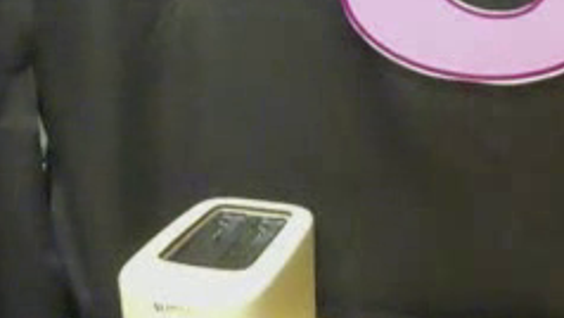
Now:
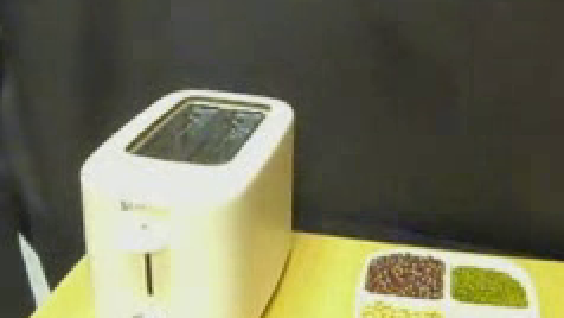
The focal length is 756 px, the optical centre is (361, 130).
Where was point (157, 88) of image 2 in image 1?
[190, 197]
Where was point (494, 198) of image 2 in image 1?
[503, 288]
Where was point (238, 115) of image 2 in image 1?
[262, 220]
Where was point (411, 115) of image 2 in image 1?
[423, 212]
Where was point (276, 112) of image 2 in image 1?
[296, 218]
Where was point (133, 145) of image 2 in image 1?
[167, 252]
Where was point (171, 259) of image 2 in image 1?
out of view
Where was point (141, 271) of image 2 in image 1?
out of view
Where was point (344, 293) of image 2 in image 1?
out of view
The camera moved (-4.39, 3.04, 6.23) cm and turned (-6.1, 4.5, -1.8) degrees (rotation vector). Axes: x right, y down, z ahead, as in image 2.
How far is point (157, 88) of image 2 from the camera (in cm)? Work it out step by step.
Match in image 1: (190, 197)
Lens distortion: too large to triangulate
Depth ≈ 71.5 cm
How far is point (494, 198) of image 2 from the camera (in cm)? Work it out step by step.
Match in image 1: (503, 288)
Lens distortion: too large to triangulate
Depth ≈ 70.1 cm
